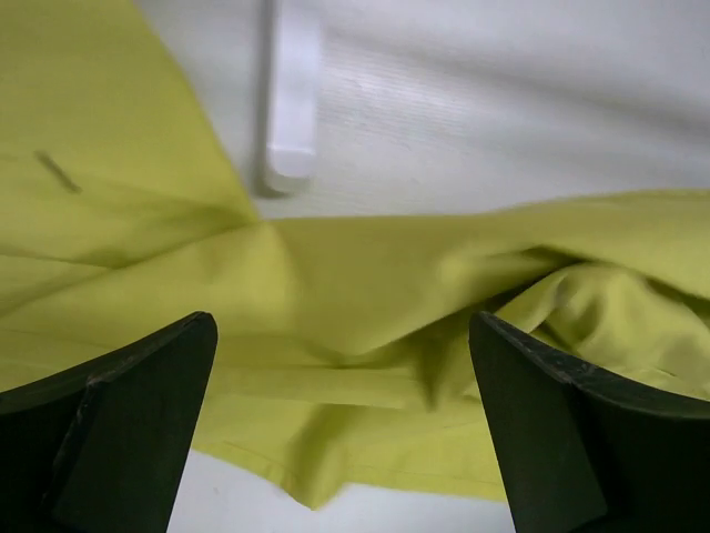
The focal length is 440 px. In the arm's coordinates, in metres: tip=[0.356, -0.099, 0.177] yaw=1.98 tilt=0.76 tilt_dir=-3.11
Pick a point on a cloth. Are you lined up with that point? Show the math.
Cloth: pixel (344, 380)
Where the gripper would land if lowered straight down: (275, 258)
Error right in the picture ≈ 0.046 m
Error up in the picture ≈ -0.091 m
Picture right, in the arm's axes = (cos(yaw), sin(yaw)) = (cos(1.98), sin(1.98)) = (-0.398, 0.917)
Picture up, in the arm's axes = (-sin(yaw), cos(yaw)) = (-0.917, -0.398)
Move = error right × picture right + error up × picture up = 0.046 × (-0.398, 0.917) + (-0.091) × (-0.917, -0.398) = (0.065, 0.078) m
Target = tip + move = (0.356, -0.099) + (0.065, 0.078) = (0.421, -0.021) m
Length of the move = √(0.065² + 0.078²) = 0.102 m
Lined up (within 0.02 m)? 0.102 ≥ 0.02, so no
